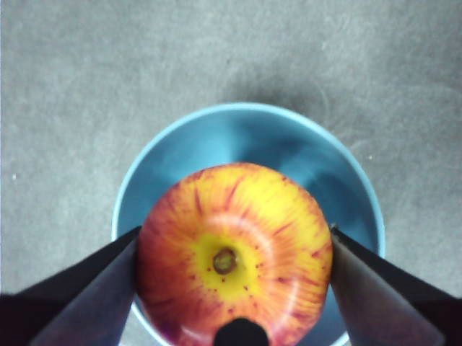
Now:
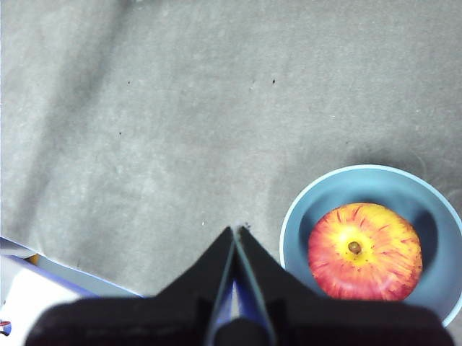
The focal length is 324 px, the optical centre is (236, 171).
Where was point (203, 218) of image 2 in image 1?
[13, 170]
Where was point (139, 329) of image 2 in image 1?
on the gripper
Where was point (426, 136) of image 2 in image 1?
[335, 60]
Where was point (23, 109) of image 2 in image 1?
out of view
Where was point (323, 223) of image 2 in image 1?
[177, 198]
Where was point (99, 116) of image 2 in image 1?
out of view
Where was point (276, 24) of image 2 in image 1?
out of view
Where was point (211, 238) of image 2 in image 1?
[28, 198]
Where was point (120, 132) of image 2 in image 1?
out of view
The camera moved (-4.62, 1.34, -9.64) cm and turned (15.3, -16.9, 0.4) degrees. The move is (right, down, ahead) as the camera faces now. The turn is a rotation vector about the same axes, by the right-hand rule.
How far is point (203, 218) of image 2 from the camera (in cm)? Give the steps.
In image 1: (13, 170)
Lens distortion: small
Corrected for the turn = (13, 170) rotated by (-15.3, 16.9, -0.4) degrees = (129, 254)
Disparity in x = 129 - 203 = -74 px
Pixels from centre = 129 - 236 = -107 px
Depth = (focal length · move right - pixels from centre · move ahead) / disparity = (324 · (-4.62) - (-107) · (-9.64)) / (-74) = (-1496.88 - 1031.48) / (-74) = -2528.36 / (-74) = 34.2 cm
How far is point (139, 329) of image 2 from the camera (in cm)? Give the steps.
In image 1: it moves with the camera, so can't triangulate
Depth by eye ≈ 5.3 cm
